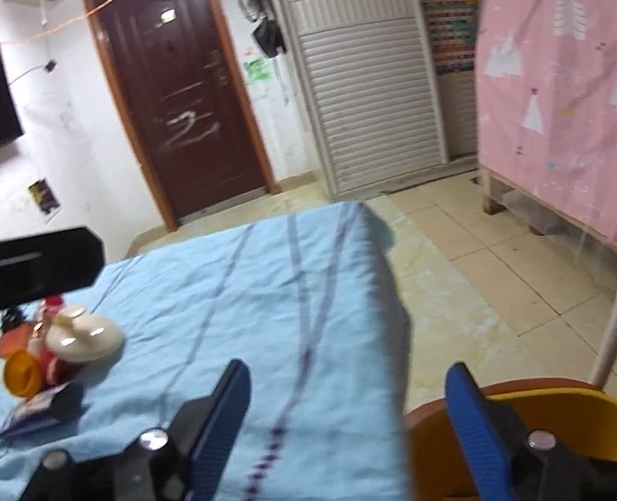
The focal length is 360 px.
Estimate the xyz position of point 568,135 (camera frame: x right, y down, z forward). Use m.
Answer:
(0.872, -0.422, 0.966)

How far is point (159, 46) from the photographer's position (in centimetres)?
207.7

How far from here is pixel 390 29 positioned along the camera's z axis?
1681mm

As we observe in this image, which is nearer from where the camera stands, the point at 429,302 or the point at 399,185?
the point at 429,302

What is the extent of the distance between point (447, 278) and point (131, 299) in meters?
1.255

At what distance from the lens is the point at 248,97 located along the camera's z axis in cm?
231.0

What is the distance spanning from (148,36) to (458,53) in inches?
79.56

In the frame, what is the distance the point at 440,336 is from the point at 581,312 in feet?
1.715

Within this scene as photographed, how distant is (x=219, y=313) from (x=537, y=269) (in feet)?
4.485

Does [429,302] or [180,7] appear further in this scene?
[180,7]

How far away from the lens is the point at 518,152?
123.9 centimetres

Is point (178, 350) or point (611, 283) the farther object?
point (611, 283)

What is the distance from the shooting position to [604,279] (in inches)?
37.08

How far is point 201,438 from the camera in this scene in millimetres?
76

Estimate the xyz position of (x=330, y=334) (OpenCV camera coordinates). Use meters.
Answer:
(0.012, 0.048, 0.206)

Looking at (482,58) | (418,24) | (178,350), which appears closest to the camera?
(178,350)

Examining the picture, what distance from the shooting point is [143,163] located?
2374 millimetres

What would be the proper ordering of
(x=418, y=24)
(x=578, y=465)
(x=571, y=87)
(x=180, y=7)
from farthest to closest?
(x=180, y=7)
(x=418, y=24)
(x=571, y=87)
(x=578, y=465)

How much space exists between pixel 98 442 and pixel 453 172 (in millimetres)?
2294

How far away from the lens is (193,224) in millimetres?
2620

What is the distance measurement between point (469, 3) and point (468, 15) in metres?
0.080

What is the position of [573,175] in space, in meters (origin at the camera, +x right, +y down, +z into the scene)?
(0.897, -0.284, 0.992)

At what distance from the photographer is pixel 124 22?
6.309ft
